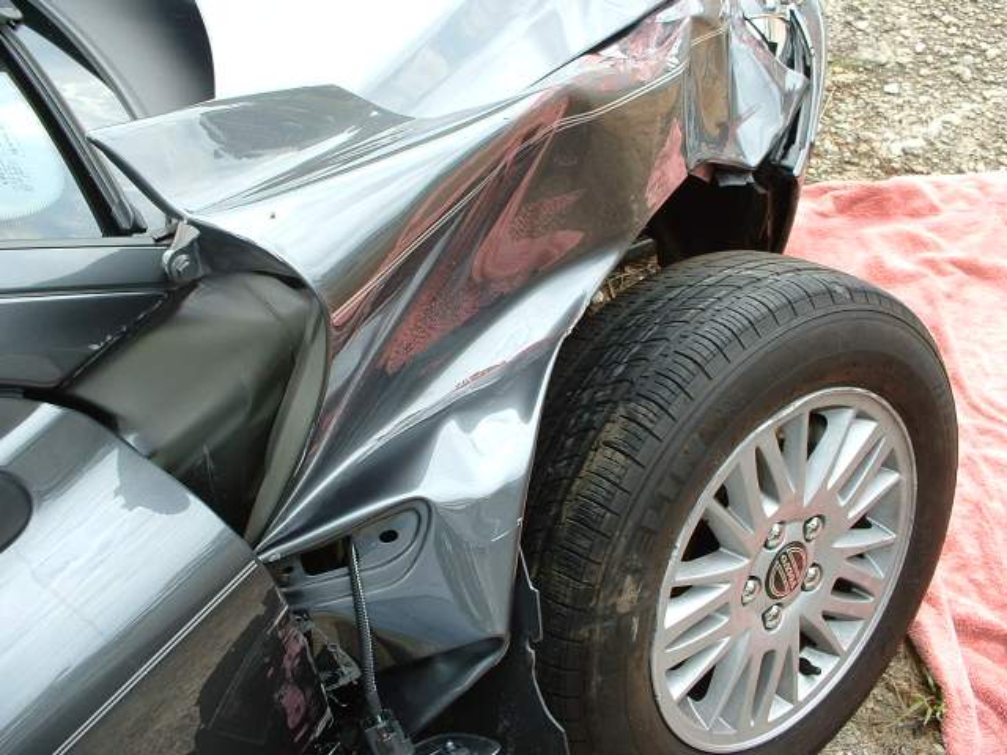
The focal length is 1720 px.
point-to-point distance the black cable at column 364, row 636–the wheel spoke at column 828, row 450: 0.6 meters
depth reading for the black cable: 1.6 meters
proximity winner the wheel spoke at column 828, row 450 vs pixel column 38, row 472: Pixel column 38, row 472
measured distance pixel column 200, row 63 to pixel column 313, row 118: 0.3 meters
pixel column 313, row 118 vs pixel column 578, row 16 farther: Pixel column 578, row 16
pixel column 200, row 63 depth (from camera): 1.9 meters
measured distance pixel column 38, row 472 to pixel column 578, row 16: 0.8 meters
